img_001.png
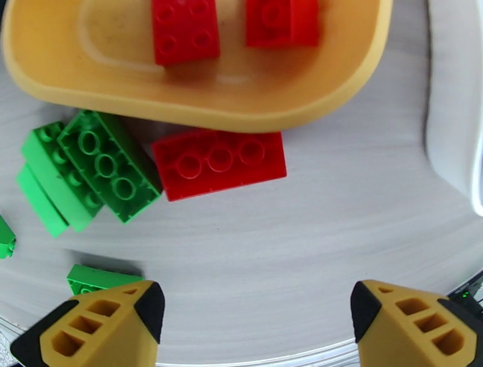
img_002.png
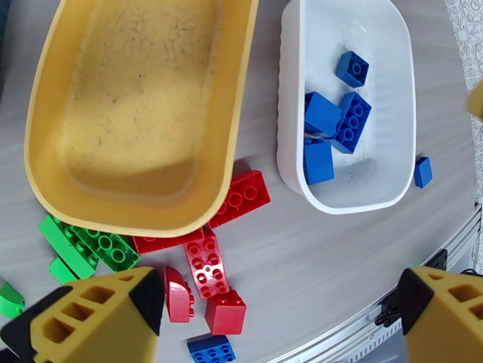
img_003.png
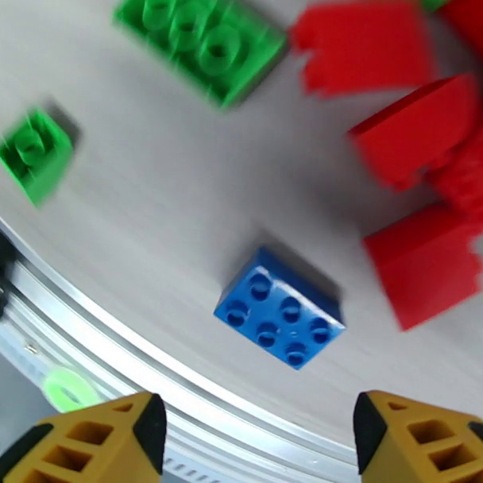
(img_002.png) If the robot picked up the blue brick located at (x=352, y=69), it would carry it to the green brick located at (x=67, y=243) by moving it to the left in the frame.
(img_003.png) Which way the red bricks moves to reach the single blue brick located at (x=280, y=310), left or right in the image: left.
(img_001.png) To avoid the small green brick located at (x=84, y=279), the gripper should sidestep right.
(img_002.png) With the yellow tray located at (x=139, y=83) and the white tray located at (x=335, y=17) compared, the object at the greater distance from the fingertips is the white tray.
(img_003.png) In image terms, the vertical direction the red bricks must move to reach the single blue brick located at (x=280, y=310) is down.
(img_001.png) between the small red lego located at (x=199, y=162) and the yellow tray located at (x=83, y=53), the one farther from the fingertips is the yellow tray.
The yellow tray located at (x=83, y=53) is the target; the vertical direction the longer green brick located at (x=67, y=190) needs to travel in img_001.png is up.
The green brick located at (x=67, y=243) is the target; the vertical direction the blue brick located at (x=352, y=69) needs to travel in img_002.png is down.
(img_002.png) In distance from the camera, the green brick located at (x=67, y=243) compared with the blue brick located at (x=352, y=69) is closer.
